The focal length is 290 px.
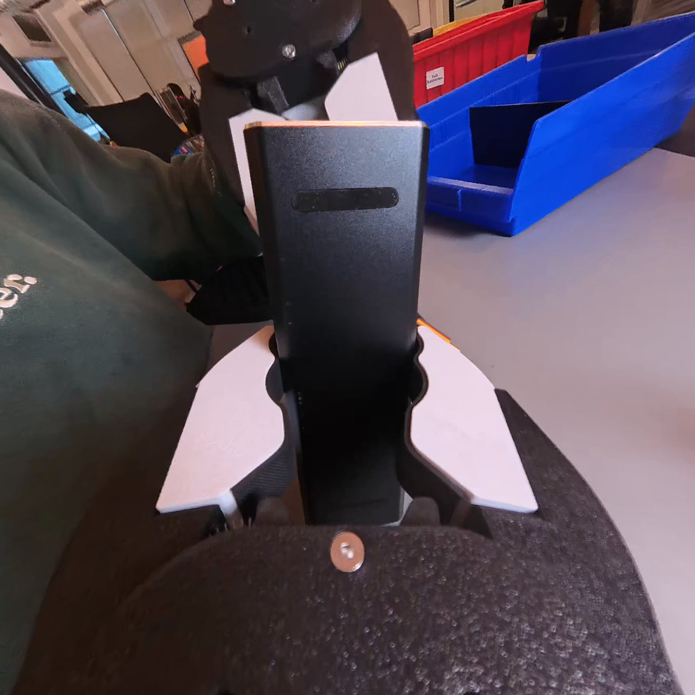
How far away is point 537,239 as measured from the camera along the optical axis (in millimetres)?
292

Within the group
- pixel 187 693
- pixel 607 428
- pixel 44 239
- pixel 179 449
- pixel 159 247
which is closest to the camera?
pixel 187 693

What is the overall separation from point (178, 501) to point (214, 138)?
14.7cm

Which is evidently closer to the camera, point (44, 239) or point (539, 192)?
point (44, 239)

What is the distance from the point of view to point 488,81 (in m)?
0.403

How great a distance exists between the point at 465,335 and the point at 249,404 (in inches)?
7.80

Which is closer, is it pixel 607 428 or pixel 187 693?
pixel 187 693

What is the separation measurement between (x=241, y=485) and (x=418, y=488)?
0.042 meters

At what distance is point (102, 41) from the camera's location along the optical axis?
4479 millimetres

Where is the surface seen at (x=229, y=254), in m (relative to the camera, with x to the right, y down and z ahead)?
(-0.153, -0.121, 0.378)

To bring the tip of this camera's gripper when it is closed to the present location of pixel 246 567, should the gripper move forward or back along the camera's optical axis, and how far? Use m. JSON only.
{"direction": "back", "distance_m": 0.097}

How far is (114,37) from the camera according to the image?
4472mm

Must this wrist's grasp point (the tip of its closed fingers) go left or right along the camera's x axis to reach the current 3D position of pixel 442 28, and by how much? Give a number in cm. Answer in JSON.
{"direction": "right", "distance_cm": 31.2}

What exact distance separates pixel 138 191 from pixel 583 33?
3687 mm

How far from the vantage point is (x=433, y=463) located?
0.224 ft

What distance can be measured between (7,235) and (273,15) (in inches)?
8.99

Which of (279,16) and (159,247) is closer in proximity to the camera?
(279,16)

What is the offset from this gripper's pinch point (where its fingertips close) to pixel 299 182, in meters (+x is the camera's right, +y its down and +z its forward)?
(-0.012, -0.035, -0.068)

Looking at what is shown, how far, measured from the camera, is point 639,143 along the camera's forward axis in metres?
0.315

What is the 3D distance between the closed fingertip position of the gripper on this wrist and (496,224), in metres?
0.253

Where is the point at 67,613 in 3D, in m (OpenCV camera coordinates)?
(-0.044, 0.042, 0.046)

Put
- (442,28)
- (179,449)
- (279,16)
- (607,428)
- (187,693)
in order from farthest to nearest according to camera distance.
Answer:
1. (442,28)
2. (607,428)
3. (279,16)
4. (179,449)
5. (187,693)

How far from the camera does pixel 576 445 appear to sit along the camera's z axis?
0.162 meters

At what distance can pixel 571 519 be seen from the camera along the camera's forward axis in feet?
0.190

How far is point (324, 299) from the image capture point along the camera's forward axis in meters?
0.092

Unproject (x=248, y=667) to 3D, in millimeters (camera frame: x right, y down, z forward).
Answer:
(-13, 42, 38)

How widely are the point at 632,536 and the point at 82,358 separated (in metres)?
0.339
